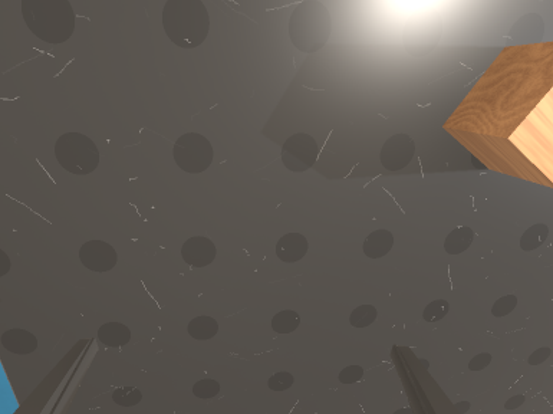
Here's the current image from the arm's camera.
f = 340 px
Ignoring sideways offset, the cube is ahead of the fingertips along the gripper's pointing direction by 0.05 m.
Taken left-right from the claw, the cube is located 0.10 m right.
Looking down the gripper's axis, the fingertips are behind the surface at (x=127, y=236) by 0.05 m.
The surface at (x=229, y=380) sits 0.10 m from the gripper's fingertips.
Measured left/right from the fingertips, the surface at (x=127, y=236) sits 0.05 m left.
